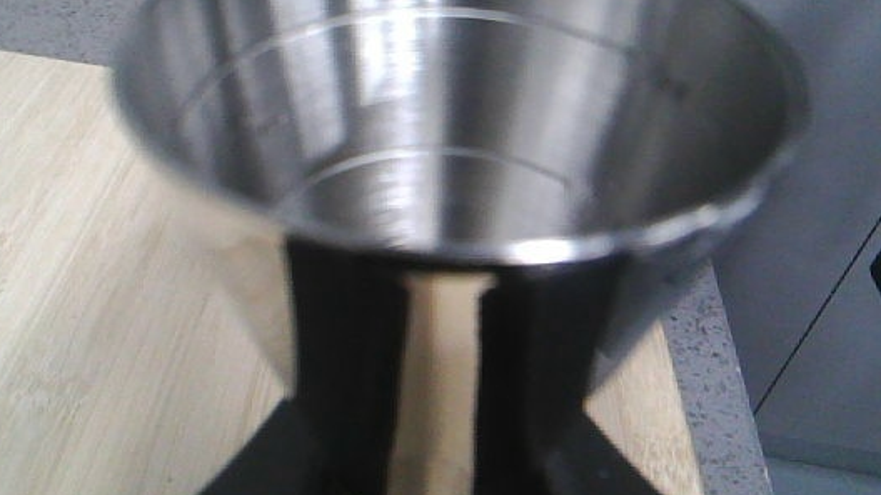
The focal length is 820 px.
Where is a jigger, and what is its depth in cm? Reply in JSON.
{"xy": [449, 147], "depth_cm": 8.5}
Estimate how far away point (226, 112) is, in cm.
7.0
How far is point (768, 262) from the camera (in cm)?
97.8
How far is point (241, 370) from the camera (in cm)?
22.5
